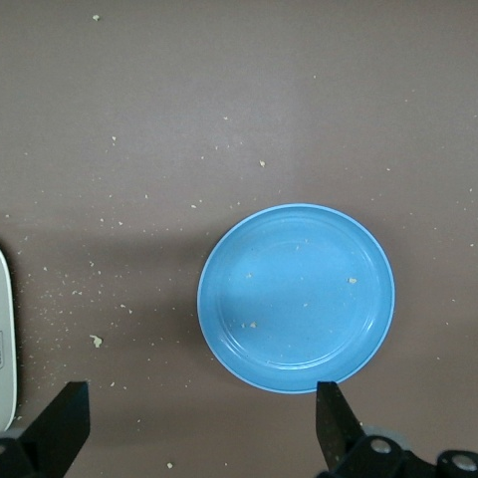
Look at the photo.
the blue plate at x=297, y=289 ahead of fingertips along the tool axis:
0.24 m
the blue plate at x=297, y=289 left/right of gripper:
right
